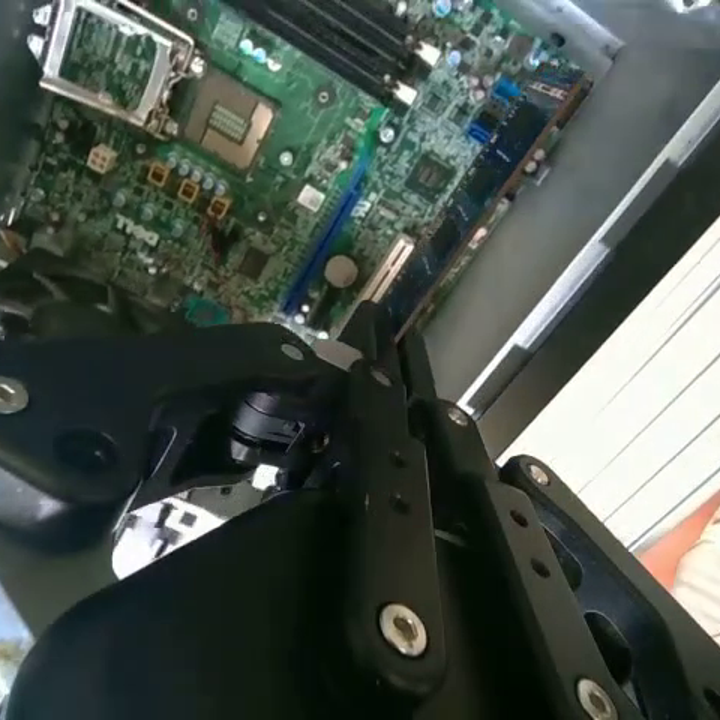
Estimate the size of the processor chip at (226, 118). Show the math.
True span ≈ 4.1 cm
Edge pixels: (194, 100), (263, 139)
Apparent span = √((263 - 194)² + (139 - 100)²) = 79 px
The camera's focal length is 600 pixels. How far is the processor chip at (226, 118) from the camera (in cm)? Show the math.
Distance from the camera = focal length × true span / apparent span = 600 × 4.1 / 79 = 31.1 cm
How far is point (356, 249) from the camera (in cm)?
35.9
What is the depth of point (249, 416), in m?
0.103
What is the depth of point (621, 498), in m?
0.478
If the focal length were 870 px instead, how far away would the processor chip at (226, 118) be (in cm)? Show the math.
Distance from the camera = focal length × true span / apparent span = 870 × 4.1 / 79 = 45.2 cm
